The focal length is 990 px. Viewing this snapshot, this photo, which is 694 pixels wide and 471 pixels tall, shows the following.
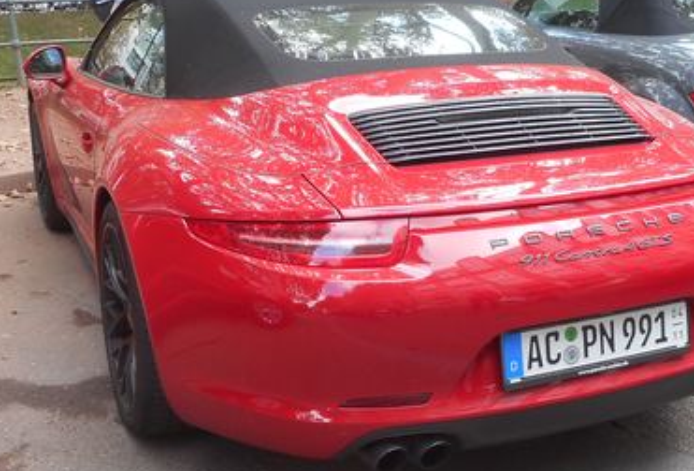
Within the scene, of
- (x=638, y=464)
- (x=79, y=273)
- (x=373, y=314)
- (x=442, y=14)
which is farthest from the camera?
(x=79, y=273)

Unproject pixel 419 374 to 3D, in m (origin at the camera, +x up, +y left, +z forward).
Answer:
(-0.32, -0.17, 2.30)

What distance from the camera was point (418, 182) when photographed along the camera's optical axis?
2.42m

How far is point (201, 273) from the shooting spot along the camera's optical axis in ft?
8.07

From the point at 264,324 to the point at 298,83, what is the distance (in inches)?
37.8

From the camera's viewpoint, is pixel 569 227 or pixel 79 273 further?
pixel 79 273

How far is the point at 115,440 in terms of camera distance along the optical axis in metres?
3.23

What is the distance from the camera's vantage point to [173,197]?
8.67 ft

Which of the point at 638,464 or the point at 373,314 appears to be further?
the point at 638,464

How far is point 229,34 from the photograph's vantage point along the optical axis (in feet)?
10.7

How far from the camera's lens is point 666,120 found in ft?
9.80

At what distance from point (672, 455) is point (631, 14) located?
3021 mm

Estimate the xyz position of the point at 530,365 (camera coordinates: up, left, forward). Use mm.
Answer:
(-313, -442, 2379)

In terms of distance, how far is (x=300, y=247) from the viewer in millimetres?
2315

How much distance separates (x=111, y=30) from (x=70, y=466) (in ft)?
6.74

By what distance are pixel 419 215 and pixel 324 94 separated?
2.38 feet

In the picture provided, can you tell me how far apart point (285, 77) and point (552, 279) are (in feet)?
3.78

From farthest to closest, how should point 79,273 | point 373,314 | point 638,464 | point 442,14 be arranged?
point 79,273
point 442,14
point 638,464
point 373,314

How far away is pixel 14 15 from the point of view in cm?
1089

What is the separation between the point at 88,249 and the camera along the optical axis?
3883mm

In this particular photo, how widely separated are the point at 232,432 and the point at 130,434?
807 millimetres

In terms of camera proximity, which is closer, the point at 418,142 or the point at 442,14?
the point at 418,142

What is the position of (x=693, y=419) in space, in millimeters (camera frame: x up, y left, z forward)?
(-596, -1119, 3168)
